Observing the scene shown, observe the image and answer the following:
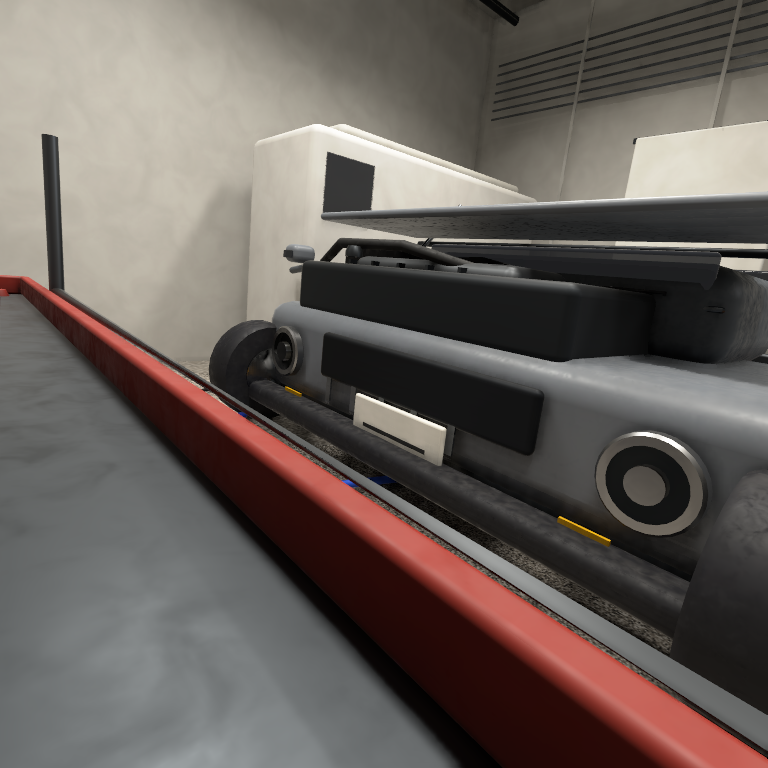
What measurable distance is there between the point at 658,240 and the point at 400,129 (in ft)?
14.277

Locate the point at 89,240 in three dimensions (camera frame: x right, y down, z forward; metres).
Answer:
(-2.516, -1.226, 4.050)

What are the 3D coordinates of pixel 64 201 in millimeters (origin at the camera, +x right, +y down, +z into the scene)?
(-2612, -1492, 3877)

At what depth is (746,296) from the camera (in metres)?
2.070

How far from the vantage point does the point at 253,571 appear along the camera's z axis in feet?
0.975

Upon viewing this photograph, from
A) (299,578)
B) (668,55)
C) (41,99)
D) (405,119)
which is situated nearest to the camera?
(299,578)

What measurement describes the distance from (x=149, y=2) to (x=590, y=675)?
17.653 feet

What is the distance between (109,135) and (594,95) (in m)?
5.169

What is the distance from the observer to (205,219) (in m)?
4.625

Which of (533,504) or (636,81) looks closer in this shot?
(533,504)

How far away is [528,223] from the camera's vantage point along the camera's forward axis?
7.741 feet

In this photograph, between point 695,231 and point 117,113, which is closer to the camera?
point 695,231

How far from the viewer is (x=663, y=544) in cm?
147.2

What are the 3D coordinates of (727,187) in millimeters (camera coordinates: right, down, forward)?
(2936, -1679, 4053)

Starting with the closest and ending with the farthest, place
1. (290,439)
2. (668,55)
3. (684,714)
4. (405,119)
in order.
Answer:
(684,714) → (290,439) → (668,55) → (405,119)

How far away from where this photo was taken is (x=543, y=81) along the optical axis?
5910mm

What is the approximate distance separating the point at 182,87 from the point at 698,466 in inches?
192.53

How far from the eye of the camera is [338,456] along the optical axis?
9.095 ft

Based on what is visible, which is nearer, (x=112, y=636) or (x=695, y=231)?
(x=112, y=636)

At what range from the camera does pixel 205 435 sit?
0.404 meters

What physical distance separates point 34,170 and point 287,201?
194.8cm

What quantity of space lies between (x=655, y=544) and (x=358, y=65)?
18.659 feet

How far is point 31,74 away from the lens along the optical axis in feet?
11.708
